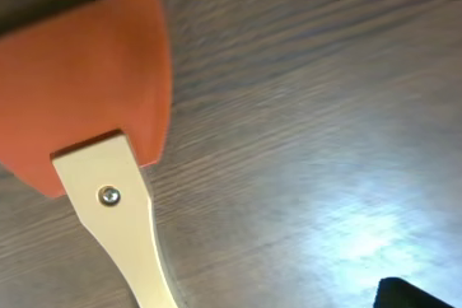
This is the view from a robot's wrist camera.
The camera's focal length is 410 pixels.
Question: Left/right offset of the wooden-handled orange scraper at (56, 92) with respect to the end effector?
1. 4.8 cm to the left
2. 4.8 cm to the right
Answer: 1

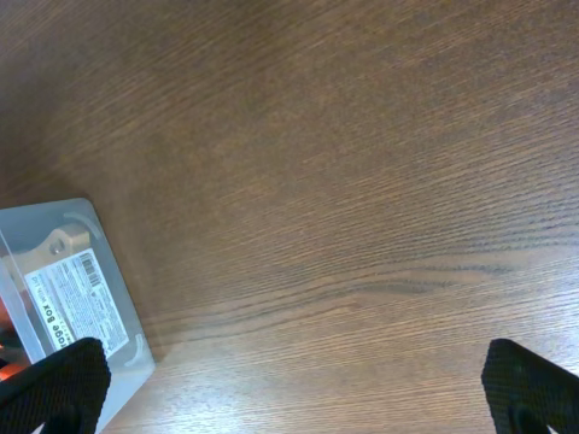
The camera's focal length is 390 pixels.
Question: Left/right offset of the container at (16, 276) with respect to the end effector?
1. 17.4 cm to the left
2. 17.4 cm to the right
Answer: 1

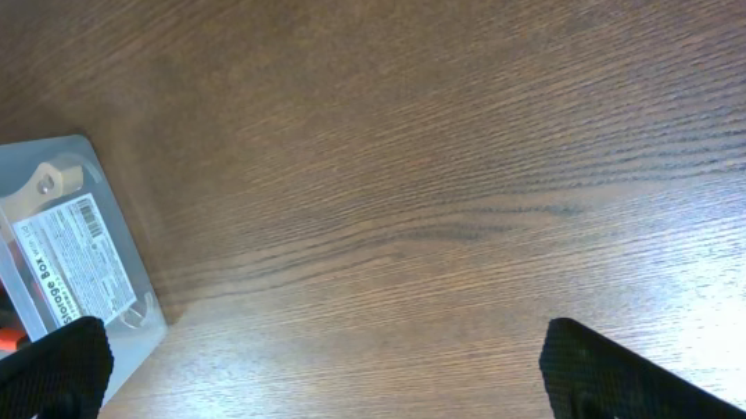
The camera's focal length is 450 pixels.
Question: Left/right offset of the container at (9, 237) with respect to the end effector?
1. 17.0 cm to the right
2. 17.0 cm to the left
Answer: 2

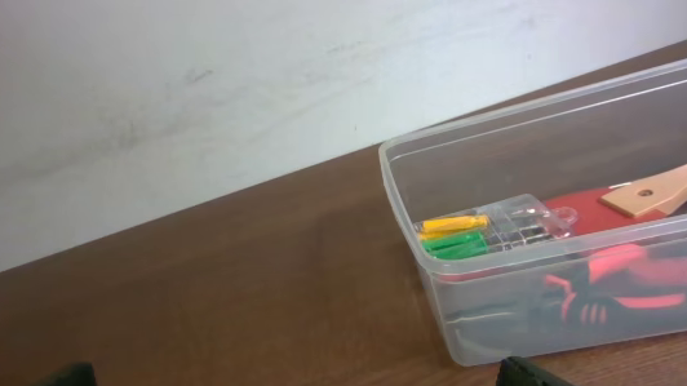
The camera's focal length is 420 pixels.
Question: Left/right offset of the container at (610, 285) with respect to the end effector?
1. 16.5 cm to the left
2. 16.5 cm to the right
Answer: 2

